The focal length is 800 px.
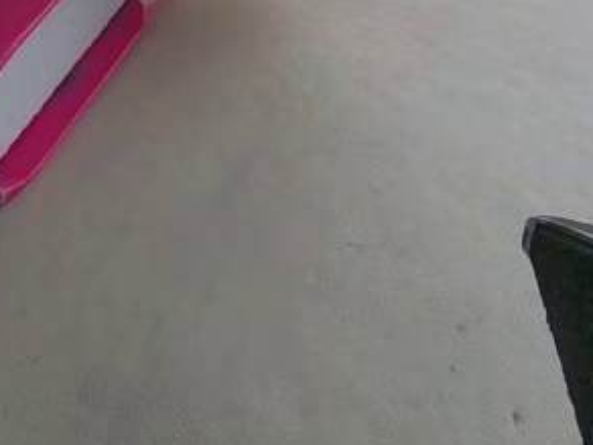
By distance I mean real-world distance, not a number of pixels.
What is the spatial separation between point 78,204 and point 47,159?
0.01 m

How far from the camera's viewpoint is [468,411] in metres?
0.13

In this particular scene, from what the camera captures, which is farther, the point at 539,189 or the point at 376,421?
the point at 539,189

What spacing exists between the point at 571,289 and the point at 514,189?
0.07 meters

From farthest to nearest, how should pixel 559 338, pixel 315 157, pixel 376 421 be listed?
pixel 315 157
pixel 376 421
pixel 559 338

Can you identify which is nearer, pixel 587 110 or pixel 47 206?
pixel 47 206

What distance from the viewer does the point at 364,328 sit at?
0.454ft

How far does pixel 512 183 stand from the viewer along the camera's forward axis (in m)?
0.16

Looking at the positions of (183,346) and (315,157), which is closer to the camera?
(183,346)

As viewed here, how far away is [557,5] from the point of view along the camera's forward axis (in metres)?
0.20

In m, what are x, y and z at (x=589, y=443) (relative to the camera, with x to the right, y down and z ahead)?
(0.031, 0.024, 0.095)

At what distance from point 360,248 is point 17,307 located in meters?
0.06

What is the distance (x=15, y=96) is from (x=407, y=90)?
8.3 cm

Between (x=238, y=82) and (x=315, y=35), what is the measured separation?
0.02 meters

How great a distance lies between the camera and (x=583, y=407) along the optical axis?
9.6 cm

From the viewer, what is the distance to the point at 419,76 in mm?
178

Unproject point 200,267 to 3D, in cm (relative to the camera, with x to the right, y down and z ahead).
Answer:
(-1.7, 0.8, 14.1)

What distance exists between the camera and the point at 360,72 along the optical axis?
0.18m

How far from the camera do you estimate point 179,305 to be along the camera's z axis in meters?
0.14

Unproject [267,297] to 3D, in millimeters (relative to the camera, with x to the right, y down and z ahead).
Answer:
(-5, 13, 139)

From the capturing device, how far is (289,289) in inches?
5.56

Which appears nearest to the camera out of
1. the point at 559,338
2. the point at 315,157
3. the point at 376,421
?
the point at 559,338

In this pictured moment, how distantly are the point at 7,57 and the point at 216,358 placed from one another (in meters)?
0.06
